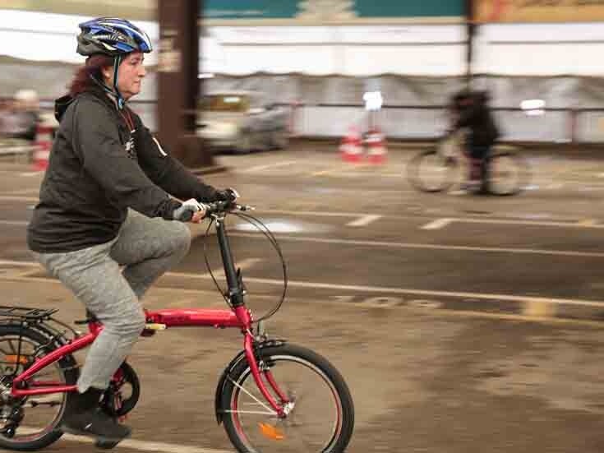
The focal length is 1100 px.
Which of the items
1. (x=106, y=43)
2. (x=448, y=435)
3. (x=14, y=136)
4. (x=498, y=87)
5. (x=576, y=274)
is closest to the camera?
(x=106, y=43)

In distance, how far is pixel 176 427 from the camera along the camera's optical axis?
18.5 feet

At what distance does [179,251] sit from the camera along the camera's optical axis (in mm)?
4962

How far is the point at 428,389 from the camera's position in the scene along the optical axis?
641 cm

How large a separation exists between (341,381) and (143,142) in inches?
53.6

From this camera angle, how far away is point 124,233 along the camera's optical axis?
485 cm

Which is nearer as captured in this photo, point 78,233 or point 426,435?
point 78,233

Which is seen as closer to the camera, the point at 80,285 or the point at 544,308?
the point at 80,285

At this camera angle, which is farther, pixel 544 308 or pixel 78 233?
pixel 544 308

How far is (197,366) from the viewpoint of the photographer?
6.83 meters

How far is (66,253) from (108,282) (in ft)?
0.74

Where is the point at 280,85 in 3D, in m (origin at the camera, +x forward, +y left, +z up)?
(31.81, 0.62, 4.07)

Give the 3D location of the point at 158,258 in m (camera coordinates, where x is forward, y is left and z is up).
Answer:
(4.95, 0.65, -0.14)

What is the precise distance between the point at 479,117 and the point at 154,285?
8557 millimetres

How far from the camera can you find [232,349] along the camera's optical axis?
23.8 feet

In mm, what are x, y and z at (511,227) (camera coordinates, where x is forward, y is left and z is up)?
(13635, -2581, -10)

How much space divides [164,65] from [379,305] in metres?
10.9

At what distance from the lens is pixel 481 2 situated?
106 ft

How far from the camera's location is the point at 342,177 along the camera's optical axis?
20.5 meters

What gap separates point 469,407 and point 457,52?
27001 mm

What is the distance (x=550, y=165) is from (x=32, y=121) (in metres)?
11.6

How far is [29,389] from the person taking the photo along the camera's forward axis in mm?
5010

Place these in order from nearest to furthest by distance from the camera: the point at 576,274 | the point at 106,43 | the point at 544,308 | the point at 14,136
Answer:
the point at 106,43 → the point at 544,308 → the point at 576,274 → the point at 14,136
